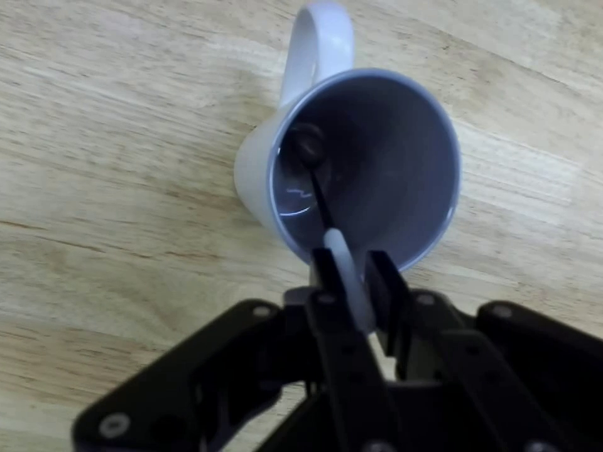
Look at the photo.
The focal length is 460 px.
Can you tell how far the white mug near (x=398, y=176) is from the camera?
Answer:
Approximately 23.4 cm
